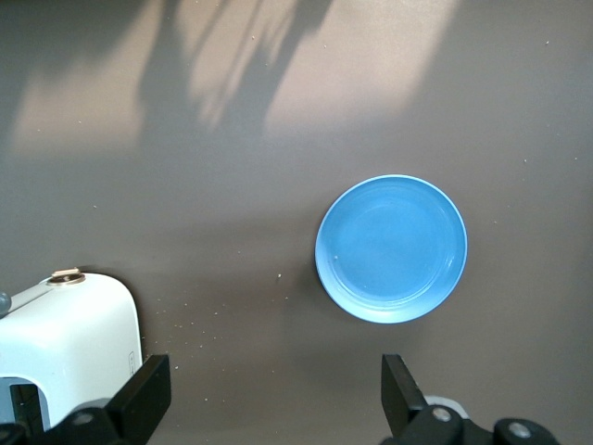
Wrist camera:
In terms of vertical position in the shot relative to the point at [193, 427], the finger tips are further up.
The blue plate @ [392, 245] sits 35.0 centimetres from the gripper's fingertips.
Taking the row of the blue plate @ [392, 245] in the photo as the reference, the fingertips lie below it.
